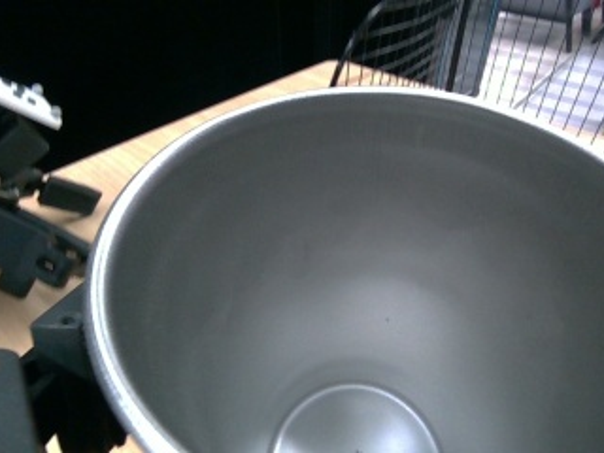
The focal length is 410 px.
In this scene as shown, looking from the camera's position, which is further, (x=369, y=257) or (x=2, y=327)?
(x=2, y=327)

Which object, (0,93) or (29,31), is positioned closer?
(0,93)

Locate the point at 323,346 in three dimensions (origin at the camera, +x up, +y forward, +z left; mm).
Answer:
(-46, 158, -9)

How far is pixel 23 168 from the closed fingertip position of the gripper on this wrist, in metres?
0.23

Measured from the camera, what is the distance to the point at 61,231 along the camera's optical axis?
0.25 metres

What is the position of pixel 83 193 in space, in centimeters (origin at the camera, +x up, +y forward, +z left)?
(2.7, 34.2, 17.4)

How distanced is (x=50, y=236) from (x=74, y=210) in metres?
0.12

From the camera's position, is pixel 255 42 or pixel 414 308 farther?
pixel 255 42

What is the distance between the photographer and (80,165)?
423mm

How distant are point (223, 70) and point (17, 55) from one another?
0.55 metres

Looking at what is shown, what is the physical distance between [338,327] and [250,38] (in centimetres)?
134.2

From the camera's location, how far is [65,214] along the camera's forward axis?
357 mm

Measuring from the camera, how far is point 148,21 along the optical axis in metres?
1.08

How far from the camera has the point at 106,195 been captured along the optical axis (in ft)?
1.25

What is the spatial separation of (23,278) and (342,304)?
0.20 metres

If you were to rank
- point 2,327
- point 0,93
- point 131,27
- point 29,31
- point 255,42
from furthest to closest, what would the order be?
point 255,42 → point 131,27 → point 29,31 → point 2,327 → point 0,93

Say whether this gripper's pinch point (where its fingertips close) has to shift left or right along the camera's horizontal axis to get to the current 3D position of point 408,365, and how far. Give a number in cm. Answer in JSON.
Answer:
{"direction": "right", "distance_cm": 2.4}

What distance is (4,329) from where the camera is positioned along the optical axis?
27.1 centimetres

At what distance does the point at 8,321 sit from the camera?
275mm

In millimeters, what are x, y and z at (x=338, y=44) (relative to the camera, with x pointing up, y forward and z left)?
(668, 1494, -137)

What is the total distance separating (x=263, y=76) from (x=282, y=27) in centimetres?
17.3

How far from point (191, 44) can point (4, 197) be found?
1088mm

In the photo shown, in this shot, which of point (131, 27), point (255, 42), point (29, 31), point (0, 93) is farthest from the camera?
point (255, 42)

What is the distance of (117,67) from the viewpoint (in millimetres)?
1071

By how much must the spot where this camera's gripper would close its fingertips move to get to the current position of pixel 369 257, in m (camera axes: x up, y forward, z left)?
(-0.005, 0.042, -0.008)

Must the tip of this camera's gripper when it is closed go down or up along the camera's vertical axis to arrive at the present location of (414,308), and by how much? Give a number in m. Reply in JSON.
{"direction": "down", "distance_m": 0.024}

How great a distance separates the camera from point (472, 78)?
1.83m
